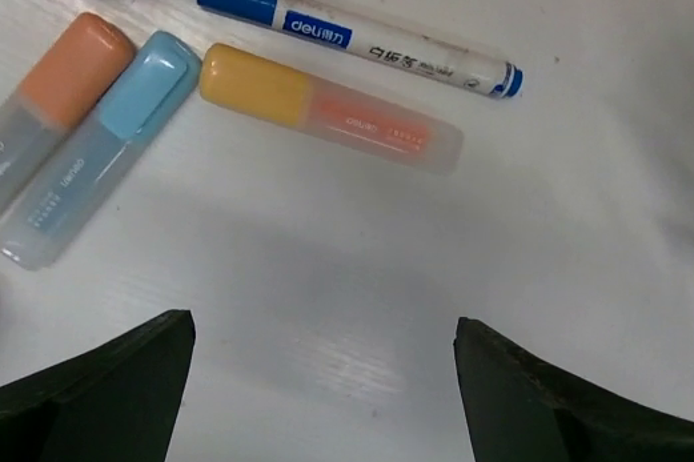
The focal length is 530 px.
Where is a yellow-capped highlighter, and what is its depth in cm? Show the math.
Location: (328, 107)
Edge pixels: (203, 69), (458, 154)
Span in pixels = √((458 - 203)² + (154 - 69)²) = 269 px
True span ≈ 11.9 cm
Depth = focal length × true span / span in pixels = 530 × 11.9 / 269 = 23.4 cm
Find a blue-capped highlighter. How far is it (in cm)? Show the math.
Location: (101, 144)
Edge pixels: (12, 260), (185, 45)
Span in pixels = √((185 - 12)² + (260 - 45)²) = 276 px
True span ≈ 12.1 cm
Depth = focal length × true span / span in pixels = 530 × 12.1 / 276 = 23.2 cm
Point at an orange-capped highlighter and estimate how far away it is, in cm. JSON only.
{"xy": [28, 124], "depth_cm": 20.5}
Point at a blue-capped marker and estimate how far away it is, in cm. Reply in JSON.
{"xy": [354, 40], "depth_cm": 21.7}
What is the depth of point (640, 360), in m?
0.31
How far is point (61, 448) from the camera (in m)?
0.08
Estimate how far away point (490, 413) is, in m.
0.11
